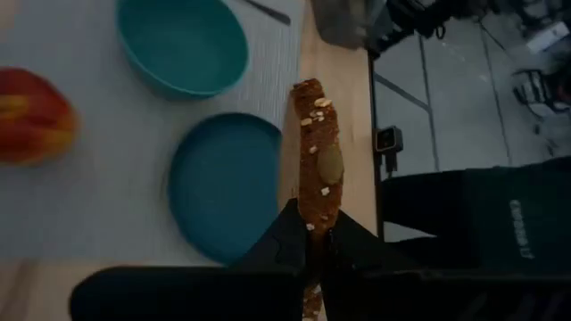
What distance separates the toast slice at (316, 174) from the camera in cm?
9.1 cm
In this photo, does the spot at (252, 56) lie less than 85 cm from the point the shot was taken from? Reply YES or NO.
YES
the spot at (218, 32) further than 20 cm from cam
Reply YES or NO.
YES
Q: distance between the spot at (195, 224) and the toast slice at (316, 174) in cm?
28.0 cm
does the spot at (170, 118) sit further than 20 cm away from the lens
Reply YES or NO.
YES
